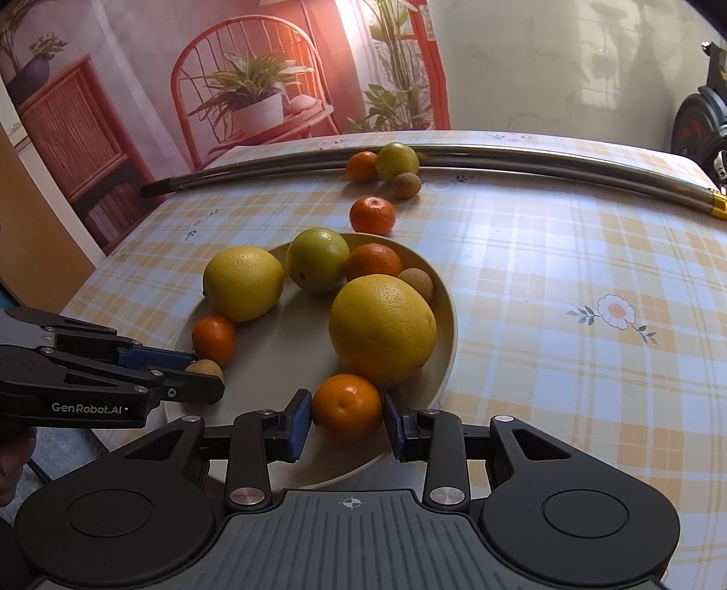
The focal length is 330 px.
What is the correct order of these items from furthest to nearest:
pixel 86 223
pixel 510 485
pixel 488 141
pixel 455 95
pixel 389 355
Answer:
pixel 455 95 → pixel 86 223 → pixel 488 141 → pixel 389 355 → pixel 510 485

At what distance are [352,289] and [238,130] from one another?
0.78 metres

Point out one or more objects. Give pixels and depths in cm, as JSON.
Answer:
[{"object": "big yellow citrus", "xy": [381, 327], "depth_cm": 15.7}, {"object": "orange mandarin", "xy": [347, 408], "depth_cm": 12.9}]

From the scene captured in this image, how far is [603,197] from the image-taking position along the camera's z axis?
0.832 ft

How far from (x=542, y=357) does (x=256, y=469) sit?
17.5cm

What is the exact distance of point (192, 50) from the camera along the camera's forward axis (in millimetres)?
541

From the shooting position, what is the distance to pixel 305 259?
0.23 metres

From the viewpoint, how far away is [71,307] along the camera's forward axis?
402mm

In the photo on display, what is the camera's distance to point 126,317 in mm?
326

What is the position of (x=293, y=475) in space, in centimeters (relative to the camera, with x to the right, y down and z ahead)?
(-2.8, 8.0, 15.9)

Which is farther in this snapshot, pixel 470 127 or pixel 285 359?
pixel 470 127

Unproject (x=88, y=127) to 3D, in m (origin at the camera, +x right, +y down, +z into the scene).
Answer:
(-0.578, -0.425, 0.496)

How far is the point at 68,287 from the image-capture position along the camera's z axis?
2.881ft

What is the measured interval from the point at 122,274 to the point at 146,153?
42.2 centimetres

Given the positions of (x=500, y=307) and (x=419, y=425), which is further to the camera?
(x=500, y=307)

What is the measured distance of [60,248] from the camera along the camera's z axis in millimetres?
823

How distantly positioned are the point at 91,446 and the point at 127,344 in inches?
5.71

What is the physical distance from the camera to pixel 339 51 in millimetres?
743
